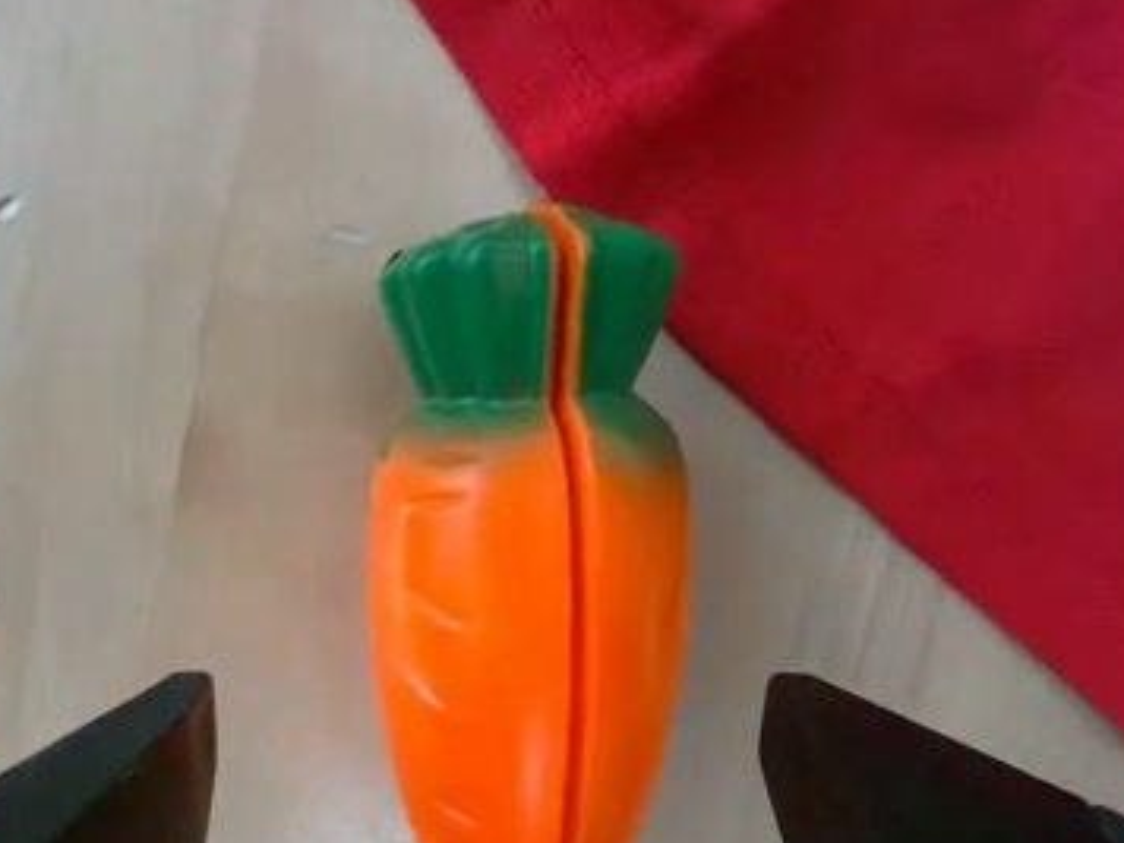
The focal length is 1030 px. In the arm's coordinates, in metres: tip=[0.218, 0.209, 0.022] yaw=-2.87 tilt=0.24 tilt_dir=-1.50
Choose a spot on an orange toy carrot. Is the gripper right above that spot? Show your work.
Orange toy carrot: pixel (532, 494)
Where the gripper would land: (509, 725)
Offset right in the image ≈ 0.002 m
Offset up in the image ≈ 0.024 m
Image right, in the arm's axes = (cos(yaw), sin(yaw)) = (cos(-2.87), sin(-2.87)) = (-0.963, -0.268)
Image up, in the arm's axes = (-sin(yaw), cos(yaw)) = (0.268, -0.963)
Move = offset right × image right + offset up × image up = 0.002 × (-0.963, -0.268) + 0.024 × (0.268, -0.963) = (0.005, -0.024) m
New position = tip + move = (0.218, 0.209) + (0.005, -0.024) = (0.223, 0.185) m
Length of the move = √(0.005² + (-0.024)²) = 0.025 m
Lined up (within 0.02 m)? 0.025 ≥ 0.02, so no
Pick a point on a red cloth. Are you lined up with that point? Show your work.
Red cloth: pixel (1030, 194)
Where the gripper would land: (509, 725)
Offset right in the image ≈ 0.076 m
Offset up in the image ≈ 0.063 m
Image right, in the arm's axes = (cos(yaw), sin(yaw)) = (cos(-2.87), sin(-2.87)) = (-0.963, -0.268)
Image up, in the arm's axes = (-sin(yaw), cos(yaw)) = (0.268, -0.963)
Move = offset right × image right + offset up × image up = 0.076 × (-0.963, -0.268) + 0.063 × (0.268, -0.963) = (-0.056, -0.081) m
New position = tip + move = (0.218, 0.209) + (-0.056, -0.081) = (0.162, 0.128) m
Length of the move = √((-0.056)² + (-0.081)²) = 0.098 m
Lined up (within 0.02 m)? 0.098 ≥ 0.02, so no
